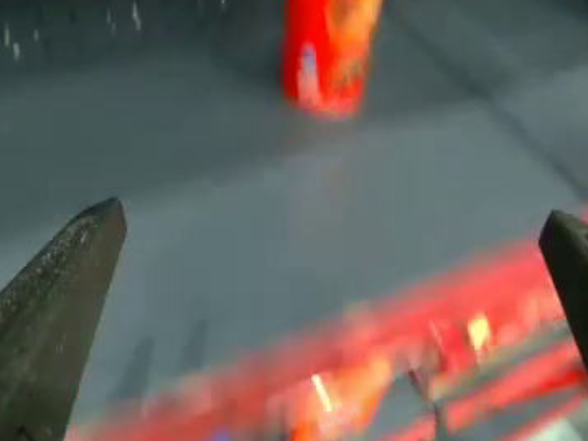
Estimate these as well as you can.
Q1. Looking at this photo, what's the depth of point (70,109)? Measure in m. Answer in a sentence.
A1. In camera coordinates, point (70,109) has a depth of 0.386 m.

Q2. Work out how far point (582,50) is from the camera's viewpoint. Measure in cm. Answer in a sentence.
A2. Looking through the camera, point (582,50) is about 48.5 cm away.

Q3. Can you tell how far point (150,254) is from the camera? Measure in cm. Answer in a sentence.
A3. In camera coordinates, point (150,254) has a depth of 31.5 cm.

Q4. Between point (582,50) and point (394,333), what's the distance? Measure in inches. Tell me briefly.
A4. Straight-line distance, point (582,50) to point (394,333): 13.5 in.

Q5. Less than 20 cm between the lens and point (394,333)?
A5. no

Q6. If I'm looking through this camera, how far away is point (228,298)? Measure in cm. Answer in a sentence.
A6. Point (228,298) sits 30.2 cm from the camera.

